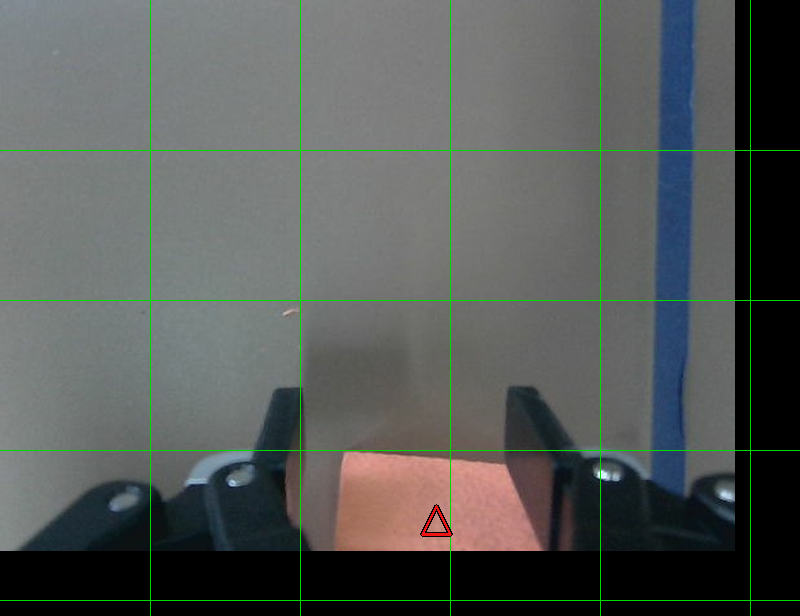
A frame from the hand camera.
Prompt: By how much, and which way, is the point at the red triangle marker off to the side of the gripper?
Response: Right 0.2 inches.

